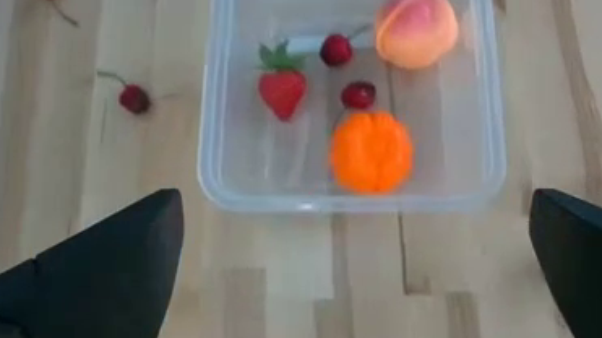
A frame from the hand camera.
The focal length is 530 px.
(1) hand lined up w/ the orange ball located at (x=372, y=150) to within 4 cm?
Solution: No.
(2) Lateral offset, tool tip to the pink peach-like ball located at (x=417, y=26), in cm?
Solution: Something like 4.8 cm right.
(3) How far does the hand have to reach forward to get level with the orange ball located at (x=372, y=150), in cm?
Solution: 19.5 cm ahead.
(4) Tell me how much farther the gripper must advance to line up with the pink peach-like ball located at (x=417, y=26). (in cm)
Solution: 23.4 cm forward.
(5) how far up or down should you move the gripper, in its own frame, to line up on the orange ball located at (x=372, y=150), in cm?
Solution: Go 7.1 cm down.
